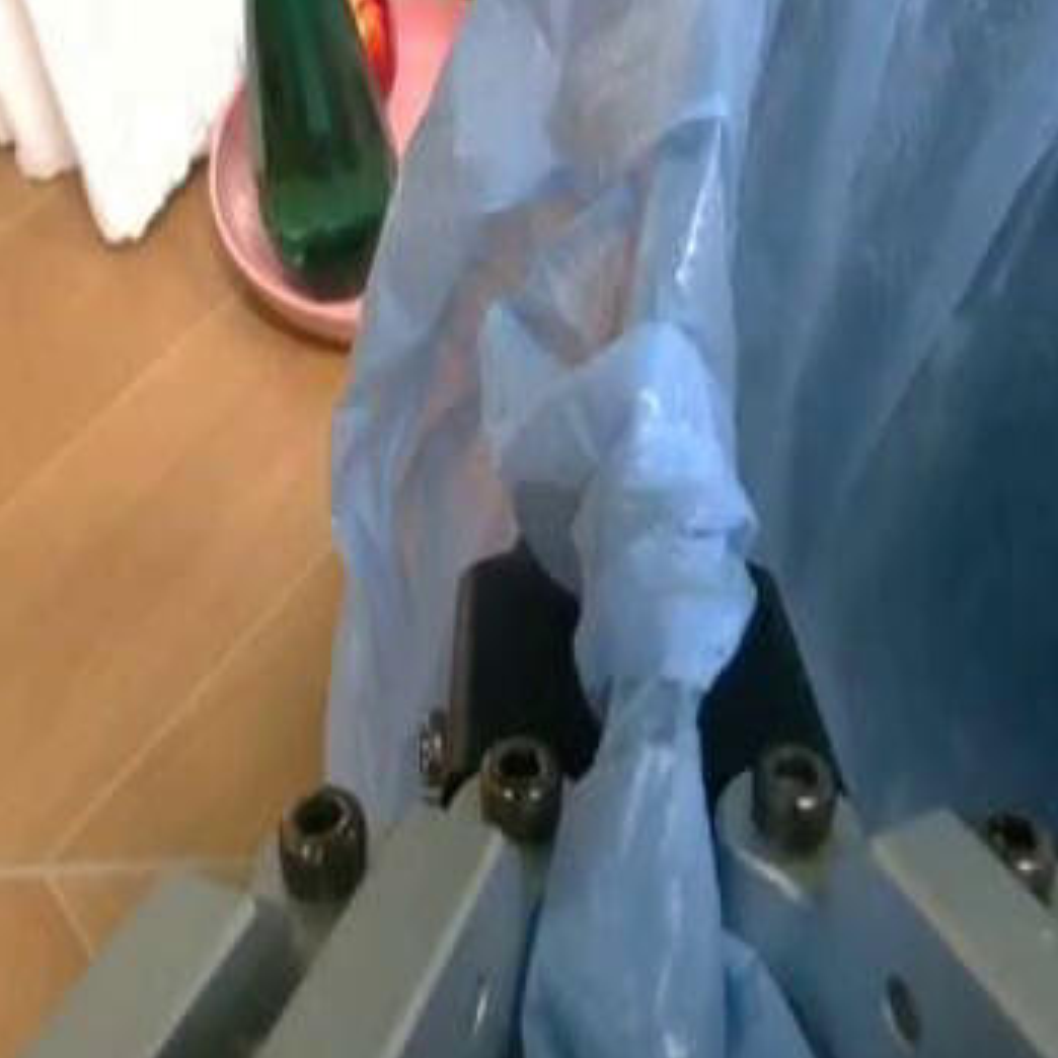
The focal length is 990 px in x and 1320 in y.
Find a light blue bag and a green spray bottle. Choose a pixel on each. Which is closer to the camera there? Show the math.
Light blue bag: pixel (861, 232), depth ≈ 19.0 cm
Green spray bottle: pixel (326, 165), depth ≈ 50.7 cm
Compare the depths: 19.0 < 50.7
Answer: light blue bag
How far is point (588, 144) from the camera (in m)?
0.121
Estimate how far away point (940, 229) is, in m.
0.192
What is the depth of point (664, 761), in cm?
8.8
